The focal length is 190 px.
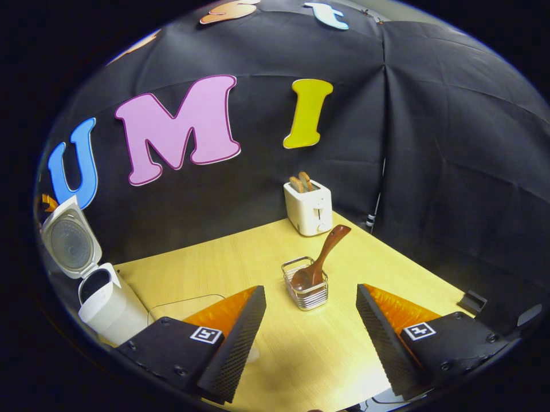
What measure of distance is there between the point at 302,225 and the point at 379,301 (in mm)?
531

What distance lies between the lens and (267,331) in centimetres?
31.1

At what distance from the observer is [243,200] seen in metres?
0.670

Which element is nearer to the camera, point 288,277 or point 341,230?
point 341,230

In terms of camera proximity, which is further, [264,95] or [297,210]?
[297,210]

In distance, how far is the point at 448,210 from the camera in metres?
0.445

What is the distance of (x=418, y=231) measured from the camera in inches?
23.20

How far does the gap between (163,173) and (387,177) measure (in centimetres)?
85.3

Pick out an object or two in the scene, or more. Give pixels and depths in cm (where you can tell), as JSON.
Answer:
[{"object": "brown wooden spoon", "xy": [327, 251], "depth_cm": 33.1}, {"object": "white toaster", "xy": [308, 207], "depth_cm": 58.6}, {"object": "white rice cooker", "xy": [107, 304]}, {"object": "wire chopstick holder", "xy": [308, 292]}]

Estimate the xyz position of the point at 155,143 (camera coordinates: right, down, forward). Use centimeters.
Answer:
(-34.6, -19.7, 41.1)

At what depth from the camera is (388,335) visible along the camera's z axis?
0.058 m

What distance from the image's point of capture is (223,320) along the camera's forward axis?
0.089 m

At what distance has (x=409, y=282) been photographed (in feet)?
1.110

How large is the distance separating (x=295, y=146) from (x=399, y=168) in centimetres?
43.6

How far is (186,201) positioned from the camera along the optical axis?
57.1 centimetres

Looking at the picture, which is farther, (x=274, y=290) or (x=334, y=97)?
(x=334, y=97)

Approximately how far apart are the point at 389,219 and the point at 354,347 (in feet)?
2.197

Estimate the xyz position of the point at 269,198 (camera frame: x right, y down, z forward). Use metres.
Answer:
(-0.022, -0.034, 0.713)
